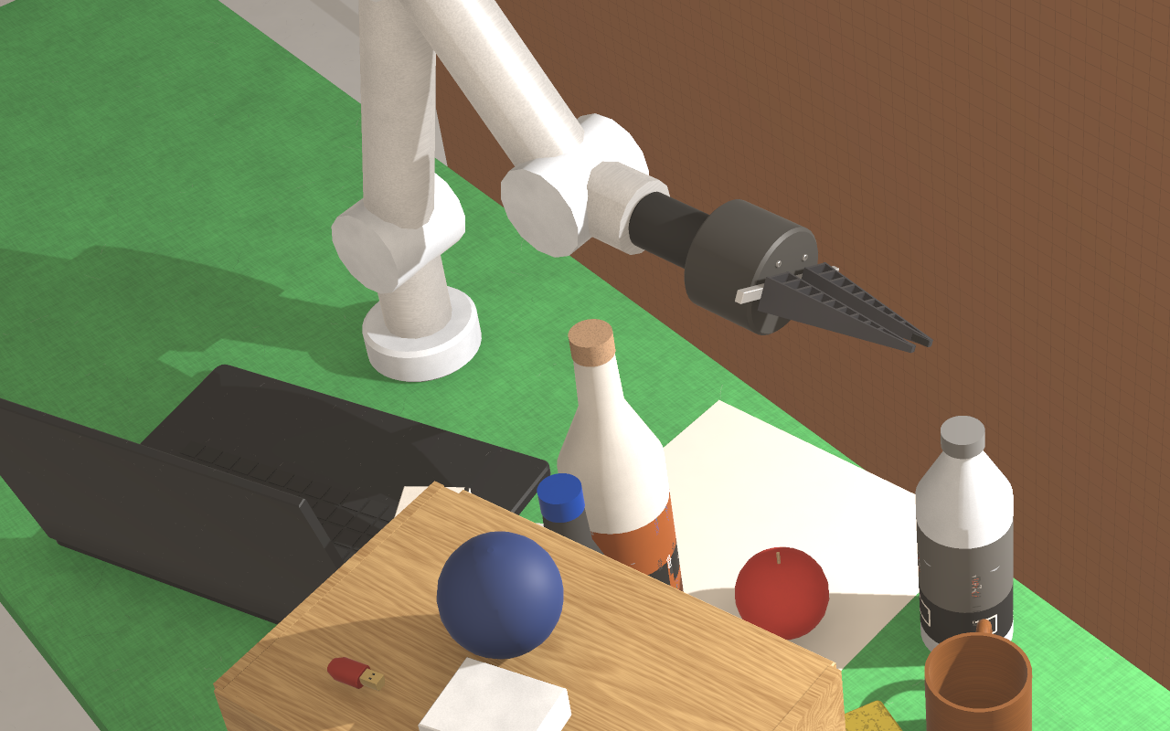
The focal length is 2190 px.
Along the viewing direction, how far away is the ball at (500, 595)?
Answer:
1.22 m
What's the depth to the mug at (978, 683)?
Answer:
1.54 m
Tell me: the bottle at (964, 538) or the plug at (355, 673), which is nearer the camera?
Answer:
the plug
